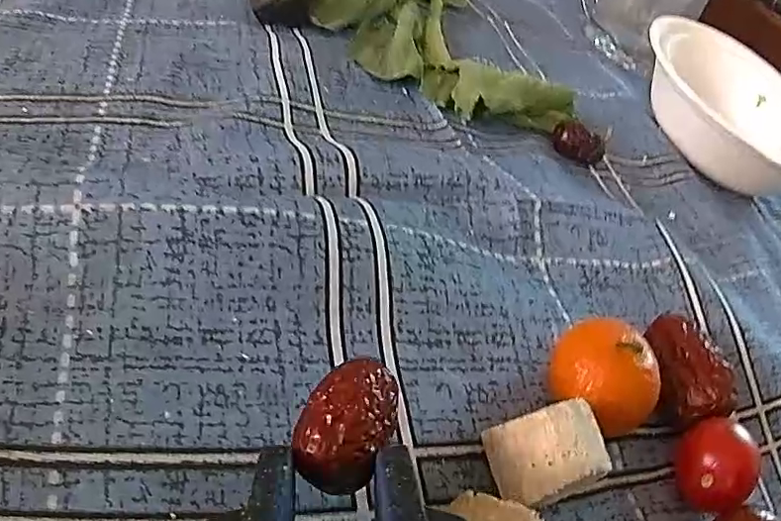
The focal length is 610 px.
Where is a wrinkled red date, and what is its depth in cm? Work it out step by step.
Pixel: (344, 410)
Opposite edges: (312, 485), (380, 362)
Size in pixels = sqrt((380 - 312)^2 + (485 - 362)^2) = 141 px
True size ≈ 3.1 cm
Distance from the camera = focal length * true size / size in pixels = 610 * 3.1 / 141 = 13.4 cm
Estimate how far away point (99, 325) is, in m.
0.149
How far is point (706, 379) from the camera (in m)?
0.170
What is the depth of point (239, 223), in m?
0.164
